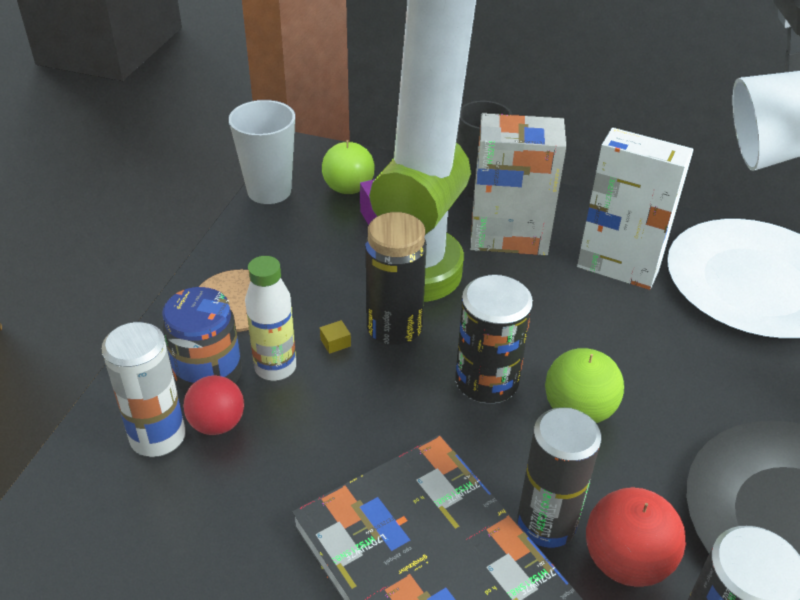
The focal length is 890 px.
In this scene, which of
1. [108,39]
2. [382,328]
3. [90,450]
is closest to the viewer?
[90,450]

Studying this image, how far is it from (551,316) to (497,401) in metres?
0.150

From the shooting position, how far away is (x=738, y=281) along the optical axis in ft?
3.410

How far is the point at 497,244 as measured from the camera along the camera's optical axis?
1.069m

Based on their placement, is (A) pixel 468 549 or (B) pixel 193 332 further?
(B) pixel 193 332

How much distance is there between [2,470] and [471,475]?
1.394 metres

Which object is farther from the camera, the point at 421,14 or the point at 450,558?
the point at 421,14

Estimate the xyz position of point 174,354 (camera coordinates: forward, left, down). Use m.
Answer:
(0.863, 0.219, 0.053)

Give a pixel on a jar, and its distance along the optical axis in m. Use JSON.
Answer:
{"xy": [201, 336], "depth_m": 0.841}

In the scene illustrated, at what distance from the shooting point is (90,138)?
109.46 inches

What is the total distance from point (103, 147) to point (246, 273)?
1914 millimetres

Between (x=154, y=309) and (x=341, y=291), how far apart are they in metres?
0.210

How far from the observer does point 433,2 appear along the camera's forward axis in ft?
2.565

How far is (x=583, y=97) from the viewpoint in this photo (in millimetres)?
1407

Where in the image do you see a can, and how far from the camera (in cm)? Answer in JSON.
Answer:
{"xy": [492, 338], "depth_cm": 83.3}

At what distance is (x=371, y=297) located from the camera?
92.2cm

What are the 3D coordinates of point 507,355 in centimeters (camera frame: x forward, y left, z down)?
(85.1, -10.3, 5.3)

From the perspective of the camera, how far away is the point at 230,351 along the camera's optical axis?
0.876 metres

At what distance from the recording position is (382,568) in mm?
738
